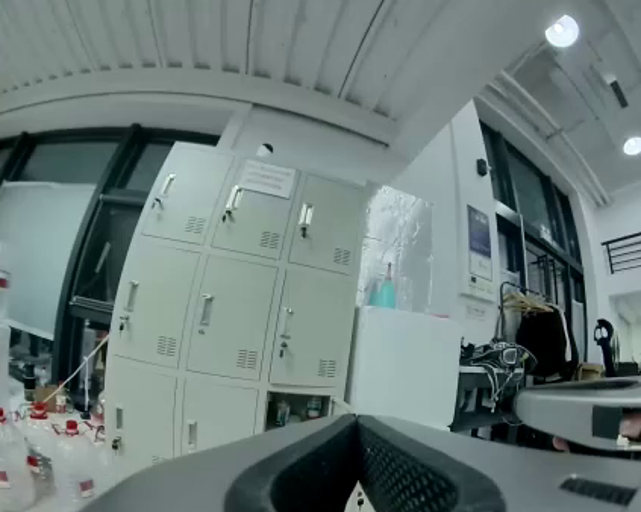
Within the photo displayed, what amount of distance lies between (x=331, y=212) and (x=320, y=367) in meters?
0.633

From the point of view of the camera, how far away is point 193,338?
2.382 feet

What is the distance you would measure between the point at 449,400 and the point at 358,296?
64.4 centimetres

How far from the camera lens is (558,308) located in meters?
1.496

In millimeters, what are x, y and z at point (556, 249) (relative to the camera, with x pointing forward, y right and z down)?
(2747, 3961, -337)

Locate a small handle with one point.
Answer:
[359, 505]

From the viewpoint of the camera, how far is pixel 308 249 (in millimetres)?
918

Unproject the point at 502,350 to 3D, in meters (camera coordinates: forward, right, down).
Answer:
(1.023, 1.081, 0.529)

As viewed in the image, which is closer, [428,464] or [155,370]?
[428,464]

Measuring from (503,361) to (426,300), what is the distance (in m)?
0.658

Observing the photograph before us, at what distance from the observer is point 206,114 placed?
1643 millimetres

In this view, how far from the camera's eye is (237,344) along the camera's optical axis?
0.751m

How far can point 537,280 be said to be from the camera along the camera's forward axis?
258.5 centimetres

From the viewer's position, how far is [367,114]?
1.790 metres

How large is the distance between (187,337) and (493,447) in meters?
0.882

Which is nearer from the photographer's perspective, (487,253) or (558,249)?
(487,253)

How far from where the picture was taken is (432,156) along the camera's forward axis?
78.39 inches

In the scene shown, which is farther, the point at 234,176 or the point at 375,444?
the point at 234,176
